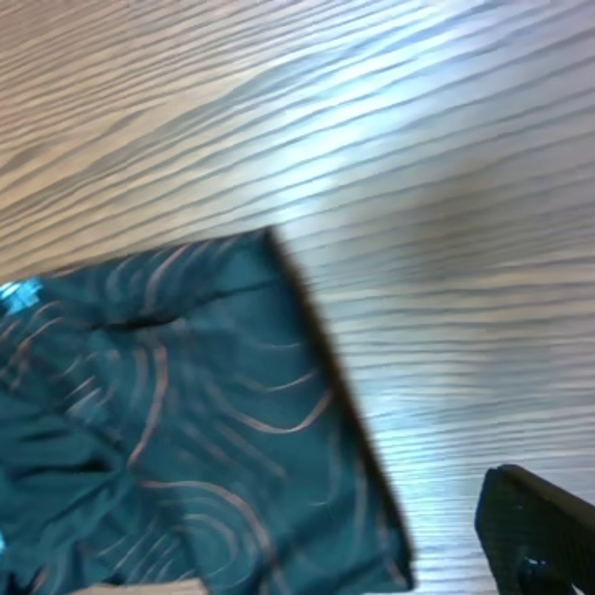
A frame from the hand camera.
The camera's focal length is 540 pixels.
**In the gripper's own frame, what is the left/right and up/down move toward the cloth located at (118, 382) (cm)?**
left 6.8, down 11.2

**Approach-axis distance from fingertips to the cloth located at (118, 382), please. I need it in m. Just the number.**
0.202

